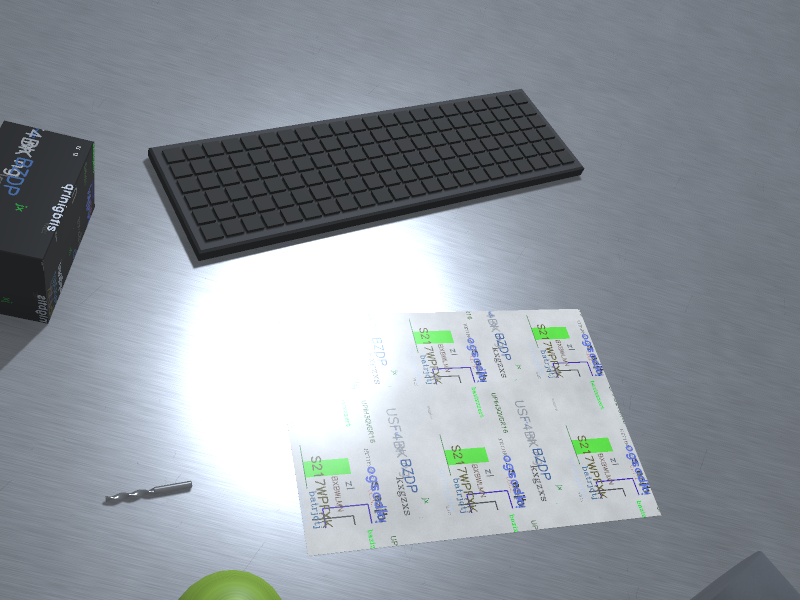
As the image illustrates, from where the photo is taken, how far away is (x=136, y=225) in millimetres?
777

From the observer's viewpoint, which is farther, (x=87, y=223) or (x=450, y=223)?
(x=450, y=223)

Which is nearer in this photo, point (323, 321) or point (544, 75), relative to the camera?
point (323, 321)

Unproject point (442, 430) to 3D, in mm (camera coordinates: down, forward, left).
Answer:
(107, 730, -35)

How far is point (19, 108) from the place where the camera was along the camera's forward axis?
2.701ft

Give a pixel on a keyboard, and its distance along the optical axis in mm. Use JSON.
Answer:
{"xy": [356, 169], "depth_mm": 869}

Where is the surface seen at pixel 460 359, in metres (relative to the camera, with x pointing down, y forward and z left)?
(0.052, 0.779, -0.053)

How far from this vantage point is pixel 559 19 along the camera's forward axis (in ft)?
3.79

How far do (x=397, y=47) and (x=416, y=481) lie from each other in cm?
54.5

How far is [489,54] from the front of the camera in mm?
1068

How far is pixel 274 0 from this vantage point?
102.2 centimetres

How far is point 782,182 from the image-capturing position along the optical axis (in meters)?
1.06

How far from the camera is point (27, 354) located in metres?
0.68

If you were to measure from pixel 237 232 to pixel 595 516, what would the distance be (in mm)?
383

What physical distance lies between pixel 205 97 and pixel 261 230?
190 millimetres

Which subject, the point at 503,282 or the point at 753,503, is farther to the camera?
the point at 503,282

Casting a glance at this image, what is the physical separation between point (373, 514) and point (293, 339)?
0.538 ft

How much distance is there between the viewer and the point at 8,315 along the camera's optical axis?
2.265 feet
